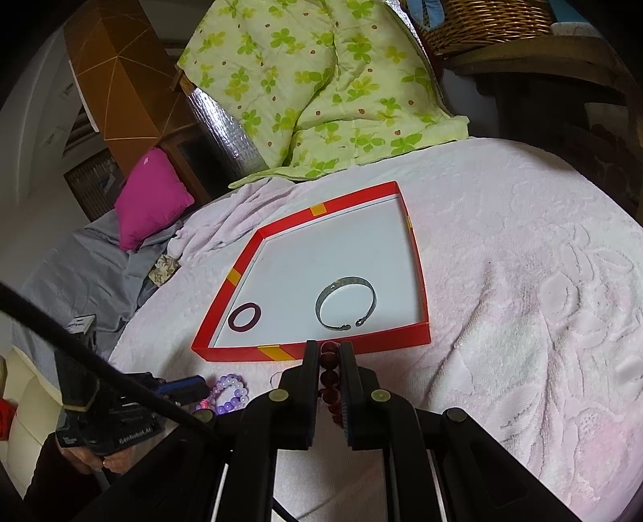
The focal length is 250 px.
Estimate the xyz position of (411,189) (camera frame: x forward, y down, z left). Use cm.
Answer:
(38.2, -15.9, -14.6)

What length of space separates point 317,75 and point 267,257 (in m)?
0.737

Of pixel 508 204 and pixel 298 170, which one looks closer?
pixel 508 204

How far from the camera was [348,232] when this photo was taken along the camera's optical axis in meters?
0.343

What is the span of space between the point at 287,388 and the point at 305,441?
24mm

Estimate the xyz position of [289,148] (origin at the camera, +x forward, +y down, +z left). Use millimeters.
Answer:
(854, -523, 140)

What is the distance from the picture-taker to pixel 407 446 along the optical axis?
0.055 meters

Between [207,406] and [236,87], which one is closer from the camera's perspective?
[207,406]

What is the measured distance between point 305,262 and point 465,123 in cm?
59.2

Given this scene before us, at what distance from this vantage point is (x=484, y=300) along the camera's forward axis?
18.4 centimetres

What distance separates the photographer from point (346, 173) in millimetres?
590

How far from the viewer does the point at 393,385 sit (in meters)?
0.171

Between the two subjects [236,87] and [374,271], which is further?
[236,87]

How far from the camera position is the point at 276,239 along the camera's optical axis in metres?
0.436

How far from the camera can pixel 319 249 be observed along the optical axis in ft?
1.132

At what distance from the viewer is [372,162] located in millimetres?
581

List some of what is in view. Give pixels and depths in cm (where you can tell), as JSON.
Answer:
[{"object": "dark maroon bangle", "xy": [244, 317]}, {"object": "silver cuff bracelet", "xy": [346, 304]}, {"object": "red shallow box", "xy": [417, 337], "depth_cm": 17.8}, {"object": "green clover quilt", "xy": [321, 88], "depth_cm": 70.1}, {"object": "magenta pillow", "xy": [152, 196], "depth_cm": 73.6}, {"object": "dark red bead bracelet", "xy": [330, 379]}]

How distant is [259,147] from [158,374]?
0.869 m
